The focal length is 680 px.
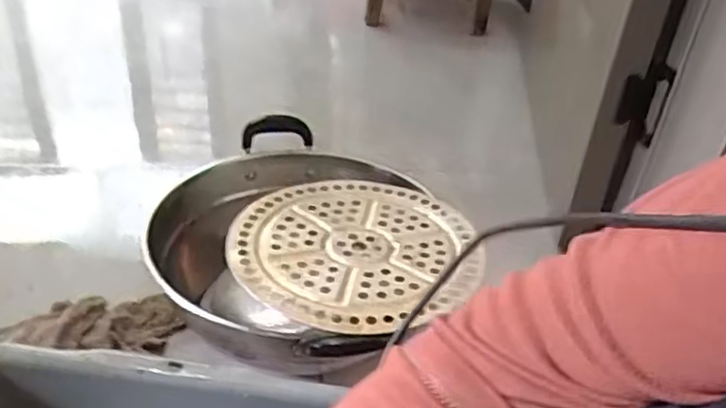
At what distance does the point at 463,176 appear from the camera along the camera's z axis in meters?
1.167

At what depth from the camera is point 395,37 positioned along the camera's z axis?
5.307 feet

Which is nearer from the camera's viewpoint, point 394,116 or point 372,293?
point 372,293

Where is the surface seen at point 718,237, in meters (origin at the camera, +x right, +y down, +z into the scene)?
(0.118, 0.011, 0.221)

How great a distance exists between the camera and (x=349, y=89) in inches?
56.08

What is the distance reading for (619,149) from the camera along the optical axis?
2.802 feet

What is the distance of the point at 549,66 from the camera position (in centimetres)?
104.6

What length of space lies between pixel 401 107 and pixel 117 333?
89.2 centimetres

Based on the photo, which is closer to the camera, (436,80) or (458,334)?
(458,334)

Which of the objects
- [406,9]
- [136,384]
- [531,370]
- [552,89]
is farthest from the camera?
[406,9]

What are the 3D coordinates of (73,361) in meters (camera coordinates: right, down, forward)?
(-0.225, 0.124, 0.526)

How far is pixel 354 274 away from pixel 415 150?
25.95 inches

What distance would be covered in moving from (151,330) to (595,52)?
2.387 ft

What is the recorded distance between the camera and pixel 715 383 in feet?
0.746

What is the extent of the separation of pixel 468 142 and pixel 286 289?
73.5cm

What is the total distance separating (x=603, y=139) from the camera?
85.2 centimetres

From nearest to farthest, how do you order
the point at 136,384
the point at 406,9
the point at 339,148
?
the point at 136,384 < the point at 339,148 < the point at 406,9

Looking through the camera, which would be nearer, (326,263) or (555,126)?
(326,263)

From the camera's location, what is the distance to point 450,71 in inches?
63.32

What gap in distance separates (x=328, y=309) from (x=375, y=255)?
0.330 ft

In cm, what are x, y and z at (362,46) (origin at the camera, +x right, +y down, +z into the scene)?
(-0.1, -35.6, 159.4)

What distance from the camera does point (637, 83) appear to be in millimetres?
806

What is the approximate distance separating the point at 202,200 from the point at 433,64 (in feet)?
3.036
